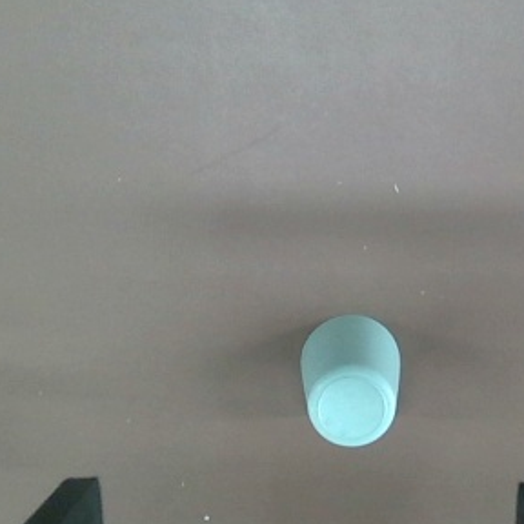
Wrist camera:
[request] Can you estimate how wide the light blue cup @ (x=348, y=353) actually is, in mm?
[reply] 61 millimetres, roughly.
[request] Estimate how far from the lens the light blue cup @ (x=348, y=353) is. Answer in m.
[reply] 0.463 metres from the camera.
